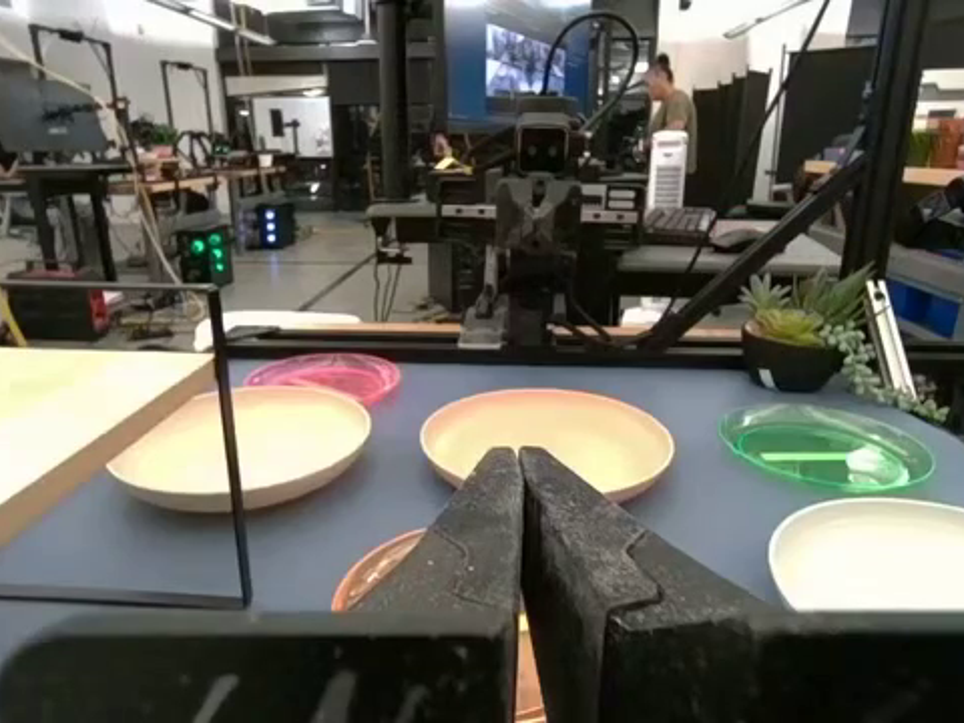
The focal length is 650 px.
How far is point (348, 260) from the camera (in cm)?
542.5
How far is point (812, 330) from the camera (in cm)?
65.6
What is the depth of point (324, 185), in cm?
552.0
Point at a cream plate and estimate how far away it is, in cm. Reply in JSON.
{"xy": [302, 422], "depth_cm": 56.8}
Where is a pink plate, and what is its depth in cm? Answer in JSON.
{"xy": [360, 374], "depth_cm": 70.5}
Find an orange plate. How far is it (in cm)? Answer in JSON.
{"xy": [605, 438], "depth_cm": 54.6}
